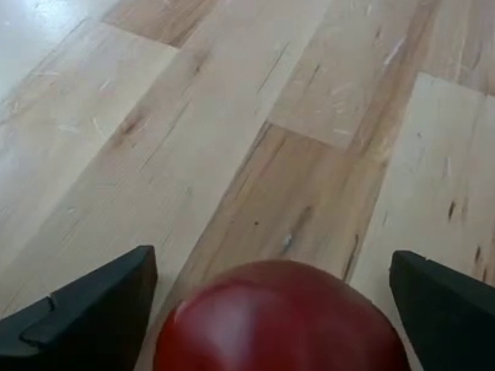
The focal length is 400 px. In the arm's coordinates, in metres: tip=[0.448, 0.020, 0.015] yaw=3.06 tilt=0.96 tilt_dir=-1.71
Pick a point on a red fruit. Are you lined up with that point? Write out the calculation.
Red fruit: pixel (283, 348)
Spot straight below the gripper: (273, 274)
Gap right in the image ~ -0.004 m
Gap up in the image ~ -0.027 m
Image right, in the arm's axes = (cos(yaw), sin(yaw)) = (cos(3.06), sin(3.06)) = (-0.997, 0.082)
Image up, in the arm's axes = (-sin(yaw), cos(yaw)) = (-0.082, -0.997)
Move = gap right * image right + gap up * image up = -0.004 * (-0.997, 0.082) + (-0.027) * (-0.082, -0.997) = (0.006, 0.027) m
Target = tip + move = (0.448, 0.020) + (0.006, 0.027) = (0.454, 0.047) m
Distance to move = sqrt(0.006**2 + 0.027**2) = 0.028 m
Lined up (within 0.02 m)? 0.028 >= 0.02, so no
